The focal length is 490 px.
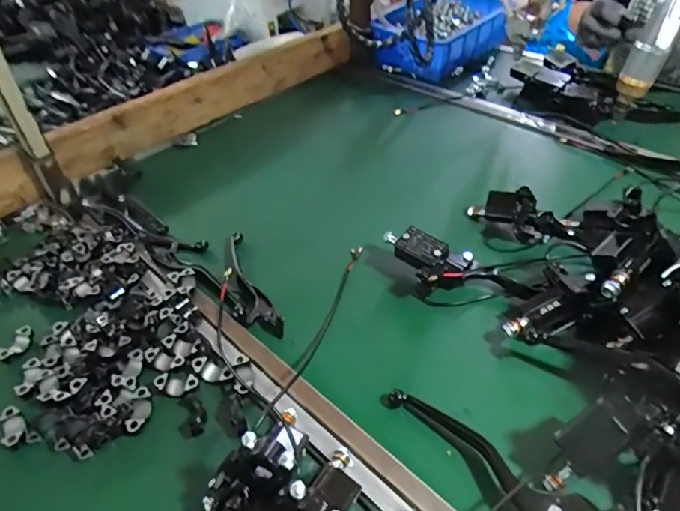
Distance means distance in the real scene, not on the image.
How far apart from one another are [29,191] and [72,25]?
793 millimetres

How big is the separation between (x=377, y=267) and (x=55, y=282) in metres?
0.396

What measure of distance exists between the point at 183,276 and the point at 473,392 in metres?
0.355

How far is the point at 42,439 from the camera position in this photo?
0.461 meters

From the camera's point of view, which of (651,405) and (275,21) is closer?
(651,405)

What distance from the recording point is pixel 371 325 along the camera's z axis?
21.14 inches

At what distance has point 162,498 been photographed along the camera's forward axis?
1.391 feet

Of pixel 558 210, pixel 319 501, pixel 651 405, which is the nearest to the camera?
pixel 319 501

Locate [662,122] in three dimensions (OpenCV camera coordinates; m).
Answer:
(0.549, -0.227, 0.841)

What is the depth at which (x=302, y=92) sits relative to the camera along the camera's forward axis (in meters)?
0.987

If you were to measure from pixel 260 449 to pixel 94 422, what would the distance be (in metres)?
0.196

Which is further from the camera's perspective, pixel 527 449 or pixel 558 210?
pixel 558 210

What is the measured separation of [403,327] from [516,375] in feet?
0.405

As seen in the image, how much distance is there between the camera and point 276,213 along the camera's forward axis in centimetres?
72.2

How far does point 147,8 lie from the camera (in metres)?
1.313

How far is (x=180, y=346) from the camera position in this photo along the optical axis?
521 millimetres

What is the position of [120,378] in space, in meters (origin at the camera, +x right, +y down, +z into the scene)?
(-0.221, 0.124, 0.492)

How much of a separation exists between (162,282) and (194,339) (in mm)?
110

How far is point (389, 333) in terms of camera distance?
53.1cm

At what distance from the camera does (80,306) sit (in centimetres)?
58.1

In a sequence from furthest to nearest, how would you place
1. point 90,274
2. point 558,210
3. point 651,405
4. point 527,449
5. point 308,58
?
point 308,58
point 558,210
point 90,274
point 527,449
point 651,405

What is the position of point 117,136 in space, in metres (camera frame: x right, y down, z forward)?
(-0.362, -0.193, 0.790)

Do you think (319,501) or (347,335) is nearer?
(319,501)
